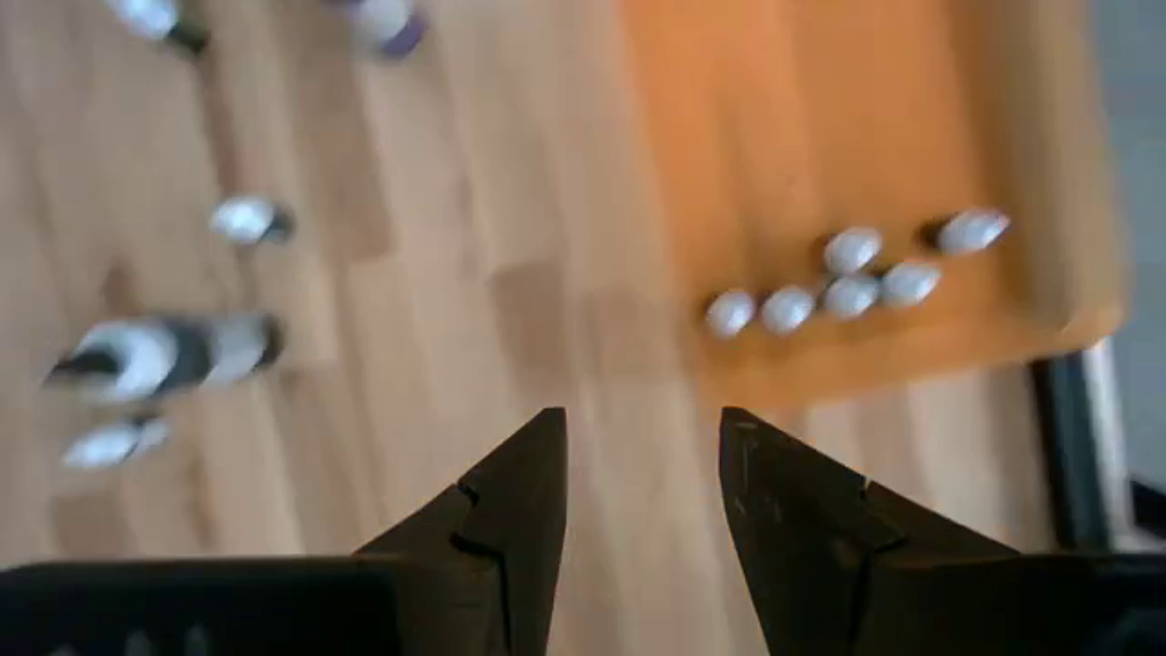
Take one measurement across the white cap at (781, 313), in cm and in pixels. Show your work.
Physical size ≈ 2.4 cm
Edges: (767, 328), (803, 292)
Size in pixels = sqrt((803 - 767)^2 + (328 - 292)^2) = 51 px
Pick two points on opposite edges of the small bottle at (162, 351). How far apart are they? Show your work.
Physical size ≈ 3.0 cm
Edges: (159, 317), (167, 392)
Size in pixels = sqrt((167 - 159)^2 + (392 - 317)^2) = 75 px
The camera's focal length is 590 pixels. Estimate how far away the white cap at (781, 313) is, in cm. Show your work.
Depth = focal length * physical size / size in pixels = 590 * 2.4 / 51 = 27.8 cm
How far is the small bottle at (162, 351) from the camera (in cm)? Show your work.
Depth = focal length * physical size / size in pixels = 590 * 3.0 / 75 = 23.6 cm
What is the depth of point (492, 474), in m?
0.077
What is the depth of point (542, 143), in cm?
31.1
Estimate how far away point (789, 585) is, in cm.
7.6
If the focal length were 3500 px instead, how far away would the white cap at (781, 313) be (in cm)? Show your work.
Depth = focal length * physical size / size in pixels = 3500 * 2.4 / 51 = 164.7 cm
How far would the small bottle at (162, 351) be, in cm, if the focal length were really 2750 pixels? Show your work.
Depth = focal length * physical size / size in pixels = 2750 * 3.0 / 75 = 110.0 cm
